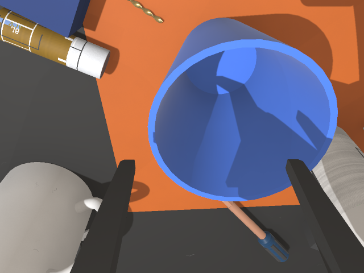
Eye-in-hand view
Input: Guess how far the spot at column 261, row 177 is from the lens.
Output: About 159 millimeters from the camera.
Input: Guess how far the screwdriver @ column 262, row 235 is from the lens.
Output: About 302 millimeters from the camera.
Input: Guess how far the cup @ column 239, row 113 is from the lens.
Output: About 205 millimeters from the camera.
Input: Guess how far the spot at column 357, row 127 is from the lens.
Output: About 248 millimeters from the camera.
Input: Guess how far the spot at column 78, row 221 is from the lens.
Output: About 256 millimeters from the camera.
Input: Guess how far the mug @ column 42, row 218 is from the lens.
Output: About 227 millimeters from the camera.
